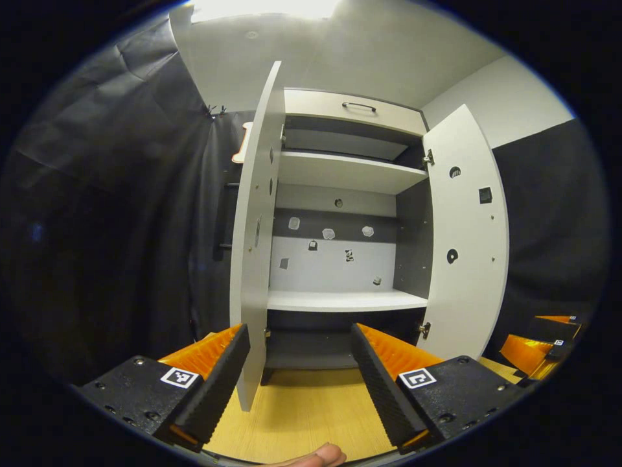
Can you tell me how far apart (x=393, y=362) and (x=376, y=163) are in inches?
21.48

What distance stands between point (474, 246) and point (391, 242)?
17.35 inches

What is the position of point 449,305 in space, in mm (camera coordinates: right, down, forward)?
(338, 194, 389)

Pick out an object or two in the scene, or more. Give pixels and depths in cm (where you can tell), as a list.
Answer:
- shoe cabinet (339, 301)
- dark handle (358, 106): 52.1 cm

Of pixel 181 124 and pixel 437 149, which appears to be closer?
pixel 437 149

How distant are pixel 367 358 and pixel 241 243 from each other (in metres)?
0.184

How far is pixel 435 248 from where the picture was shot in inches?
19.30

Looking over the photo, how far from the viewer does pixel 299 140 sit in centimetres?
67.9

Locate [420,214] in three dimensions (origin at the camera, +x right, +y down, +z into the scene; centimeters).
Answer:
(35.3, -7.1, 60.2)

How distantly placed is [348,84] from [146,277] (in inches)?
68.12

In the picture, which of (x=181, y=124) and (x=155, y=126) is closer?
(x=155, y=126)

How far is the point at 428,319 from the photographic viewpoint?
462 millimetres

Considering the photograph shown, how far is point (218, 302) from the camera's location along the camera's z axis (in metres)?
0.796

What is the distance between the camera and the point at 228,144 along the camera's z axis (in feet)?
2.865

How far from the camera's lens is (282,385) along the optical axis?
0.472 metres

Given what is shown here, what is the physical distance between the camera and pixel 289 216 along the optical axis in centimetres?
75.4

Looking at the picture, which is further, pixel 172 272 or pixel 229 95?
pixel 229 95

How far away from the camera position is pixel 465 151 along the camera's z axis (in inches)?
13.62
